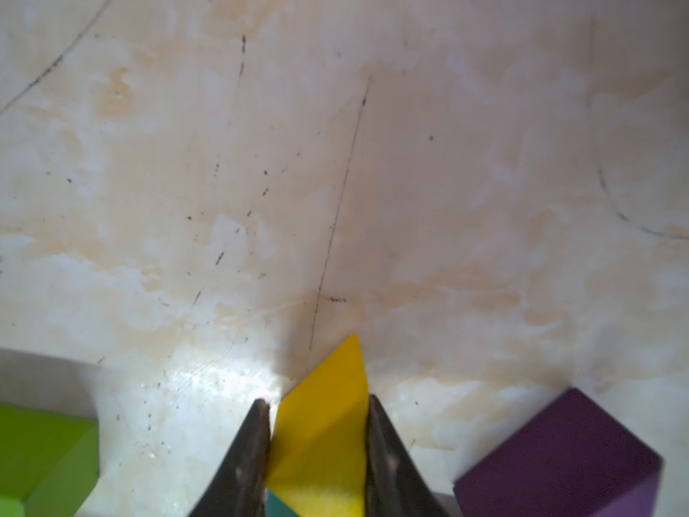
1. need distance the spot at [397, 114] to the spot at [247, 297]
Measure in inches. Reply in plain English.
Somewhere around 3 inches.
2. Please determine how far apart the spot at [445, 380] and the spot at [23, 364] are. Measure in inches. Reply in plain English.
6 inches
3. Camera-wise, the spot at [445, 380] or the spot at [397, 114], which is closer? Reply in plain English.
The spot at [397, 114], by the look of it.
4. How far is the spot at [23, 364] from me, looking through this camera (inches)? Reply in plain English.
About 4 inches.
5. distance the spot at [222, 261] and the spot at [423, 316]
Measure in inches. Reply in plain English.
~3 inches
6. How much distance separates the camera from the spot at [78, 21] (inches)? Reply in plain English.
Looks like 3 inches.
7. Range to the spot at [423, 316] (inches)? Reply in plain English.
Somewhere near 4 inches.
